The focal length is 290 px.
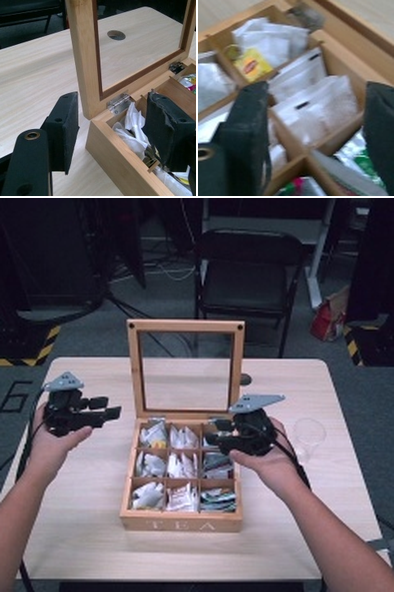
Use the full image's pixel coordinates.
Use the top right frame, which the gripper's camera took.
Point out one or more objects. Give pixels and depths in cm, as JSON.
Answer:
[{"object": "compartment dividers", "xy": [302, 157], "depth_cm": 17.7}]

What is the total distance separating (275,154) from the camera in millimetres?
185

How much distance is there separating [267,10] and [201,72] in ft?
0.282

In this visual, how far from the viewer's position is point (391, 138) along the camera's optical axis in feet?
0.242

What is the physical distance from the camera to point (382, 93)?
8.1 cm

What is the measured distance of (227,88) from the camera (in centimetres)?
23.7

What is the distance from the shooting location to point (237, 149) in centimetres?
7.3

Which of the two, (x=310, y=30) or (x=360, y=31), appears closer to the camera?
(x=360, y=31)

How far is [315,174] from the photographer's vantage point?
0.177 m

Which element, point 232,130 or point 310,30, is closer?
point 232,130

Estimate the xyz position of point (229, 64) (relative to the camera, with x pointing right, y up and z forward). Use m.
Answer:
(-0.053, 0.027, 0.233)

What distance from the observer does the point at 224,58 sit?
9.32 inches

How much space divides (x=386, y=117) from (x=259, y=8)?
0.217 metres

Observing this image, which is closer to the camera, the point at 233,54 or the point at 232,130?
the point at 232,130

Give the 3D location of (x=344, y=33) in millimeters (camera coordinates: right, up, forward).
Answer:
(38, 51, 230)

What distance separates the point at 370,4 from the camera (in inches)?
14.81

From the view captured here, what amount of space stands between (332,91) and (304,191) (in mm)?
81

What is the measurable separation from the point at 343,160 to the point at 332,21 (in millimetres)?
111
